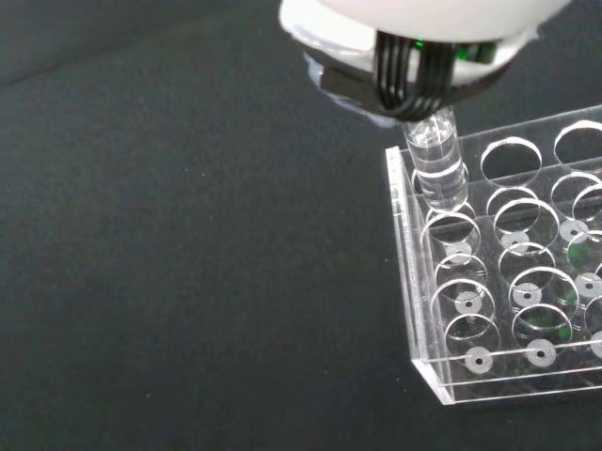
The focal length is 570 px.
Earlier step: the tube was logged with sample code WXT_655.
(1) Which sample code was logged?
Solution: The logged sample code was WXT_655.
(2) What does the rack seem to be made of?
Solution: It seems to be made of clear plastic, such as acrylic.
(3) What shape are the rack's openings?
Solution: The openings are round.
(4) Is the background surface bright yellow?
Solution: No, it's dark.
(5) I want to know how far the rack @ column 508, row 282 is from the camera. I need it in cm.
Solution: 24.8 cm
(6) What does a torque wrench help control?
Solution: It helps control how tightly a bolt or nut is turned.
